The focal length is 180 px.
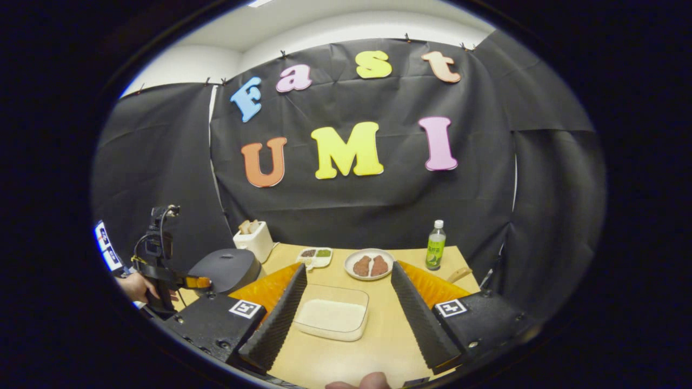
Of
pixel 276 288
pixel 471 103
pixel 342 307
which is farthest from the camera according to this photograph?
pixel 471 103

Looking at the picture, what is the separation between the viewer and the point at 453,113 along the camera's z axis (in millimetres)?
679

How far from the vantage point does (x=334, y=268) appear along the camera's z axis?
0.68m

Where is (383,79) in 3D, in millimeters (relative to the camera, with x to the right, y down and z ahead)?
(196, -726, 713)

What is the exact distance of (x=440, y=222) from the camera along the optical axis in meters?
0.54

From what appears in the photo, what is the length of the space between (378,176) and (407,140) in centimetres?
25.7

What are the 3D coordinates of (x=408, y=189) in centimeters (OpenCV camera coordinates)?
(30.6, -4.9, 83.4)

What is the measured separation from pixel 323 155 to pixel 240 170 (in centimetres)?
54.8

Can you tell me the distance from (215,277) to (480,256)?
1.28 metres

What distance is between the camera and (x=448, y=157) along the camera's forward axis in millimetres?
748

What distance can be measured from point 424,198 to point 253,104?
1.17 m

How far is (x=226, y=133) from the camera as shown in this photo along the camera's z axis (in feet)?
2.84

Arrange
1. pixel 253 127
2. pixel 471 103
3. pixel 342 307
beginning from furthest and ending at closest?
1. pixel 253 127
2. pixel 471 103
3. pixel 342 307

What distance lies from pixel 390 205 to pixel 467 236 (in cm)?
51.4

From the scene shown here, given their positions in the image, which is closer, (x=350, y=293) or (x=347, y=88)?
(x=350, y=293)

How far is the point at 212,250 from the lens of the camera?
2.781ft

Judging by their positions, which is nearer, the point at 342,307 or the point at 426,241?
the point at 342,307

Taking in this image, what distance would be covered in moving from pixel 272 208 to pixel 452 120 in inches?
45.53

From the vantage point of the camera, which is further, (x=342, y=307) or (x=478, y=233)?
(x=478, y=233)

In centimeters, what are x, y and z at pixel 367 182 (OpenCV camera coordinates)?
(10.4, -9.0, 87.7)

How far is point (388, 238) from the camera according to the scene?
3.010 feet

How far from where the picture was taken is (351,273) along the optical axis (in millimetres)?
606

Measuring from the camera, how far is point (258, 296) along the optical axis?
0.08 metres
